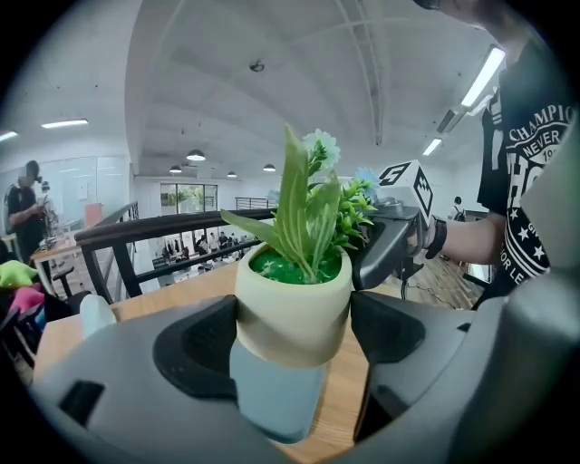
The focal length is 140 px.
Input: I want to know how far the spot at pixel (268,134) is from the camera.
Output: about 445.4 centimetres
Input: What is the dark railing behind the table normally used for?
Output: Keeping people from falling
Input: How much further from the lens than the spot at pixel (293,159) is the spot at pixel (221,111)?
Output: about 278.4 centimetres
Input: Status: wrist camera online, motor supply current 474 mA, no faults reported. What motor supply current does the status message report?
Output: 474 mA
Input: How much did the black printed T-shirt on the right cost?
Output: The photo doesn't show the shirt's price, so I can't tell.
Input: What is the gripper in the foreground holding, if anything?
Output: It is holding a small cream-coloured pot with a green plant in it.
